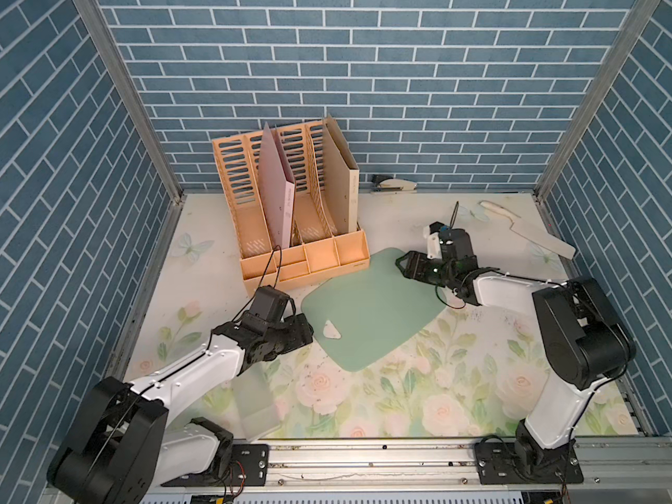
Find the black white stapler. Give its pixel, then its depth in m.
(399, 186), 1.248 m
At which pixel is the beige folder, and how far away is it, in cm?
(341, 195), 94.6 cm
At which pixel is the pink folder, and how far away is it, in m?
(275, 176), 0.893 m
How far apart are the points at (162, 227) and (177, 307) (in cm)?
33.2
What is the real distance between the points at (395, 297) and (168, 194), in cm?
80.0
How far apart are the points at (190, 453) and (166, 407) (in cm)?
18.0
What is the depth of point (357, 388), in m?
0.850
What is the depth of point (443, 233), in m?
0.828
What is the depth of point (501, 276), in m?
0.692
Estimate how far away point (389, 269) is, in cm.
105.2
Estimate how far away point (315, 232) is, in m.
1.138
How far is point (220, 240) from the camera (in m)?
1.112
